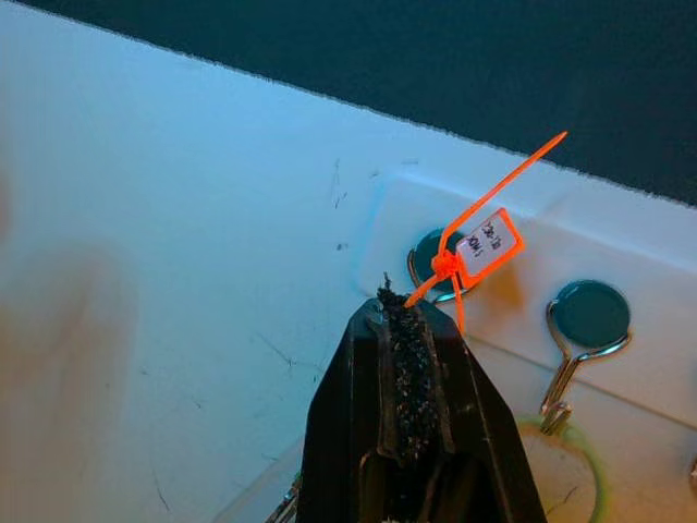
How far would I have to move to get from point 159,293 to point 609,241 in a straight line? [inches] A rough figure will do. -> 6 inches
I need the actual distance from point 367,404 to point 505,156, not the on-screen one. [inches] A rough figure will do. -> 3 inches
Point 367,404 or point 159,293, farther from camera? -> point 159,293
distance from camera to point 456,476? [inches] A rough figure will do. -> 3 inches
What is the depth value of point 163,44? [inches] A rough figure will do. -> 6 inches
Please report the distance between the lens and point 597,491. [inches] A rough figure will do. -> 5 inches
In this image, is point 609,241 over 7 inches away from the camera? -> nope
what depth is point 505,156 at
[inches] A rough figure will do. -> 5 inches
